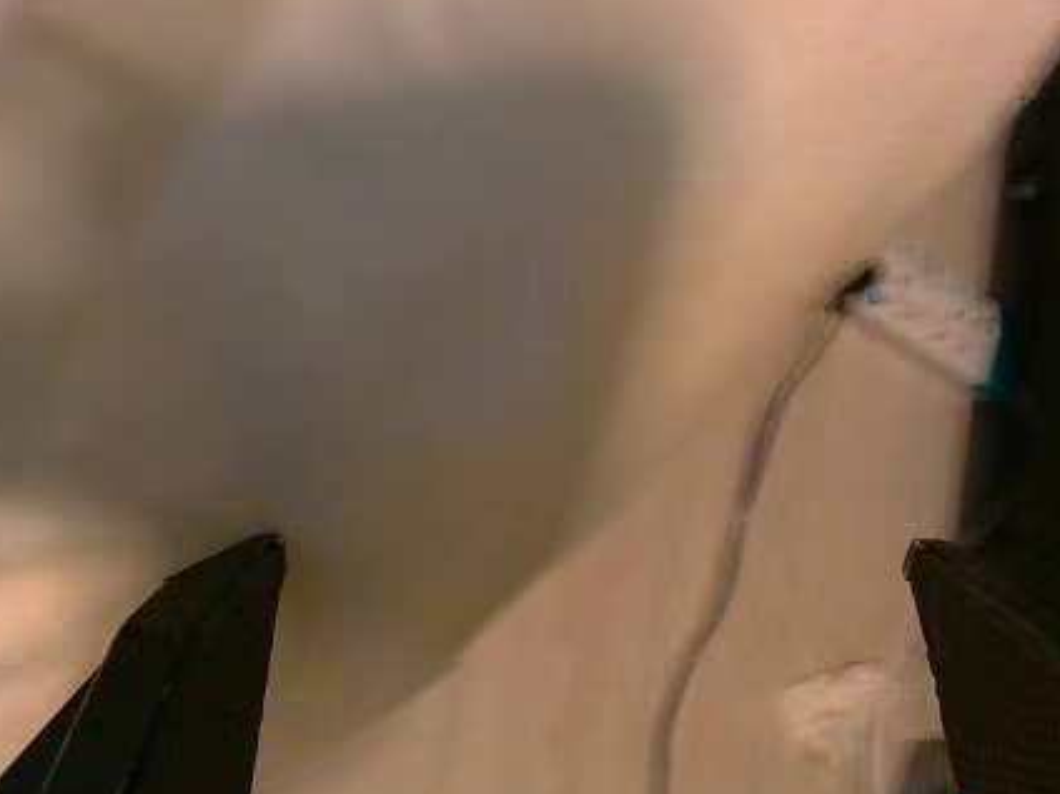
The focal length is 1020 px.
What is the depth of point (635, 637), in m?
0.600
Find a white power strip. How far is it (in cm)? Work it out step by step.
Location: (913, 304)
Edges: (910, 354), (956, 279)
Apparent size = sqrt((956 - 910)^2 + (354 - 279)^2) = 88 px
Physical size: about 6.6 cm
Depth = focal length * physical size / apparent size = 1020 * 6.6 / 88 = 76.5 cm
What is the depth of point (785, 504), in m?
0.658
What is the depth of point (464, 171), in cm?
9.4
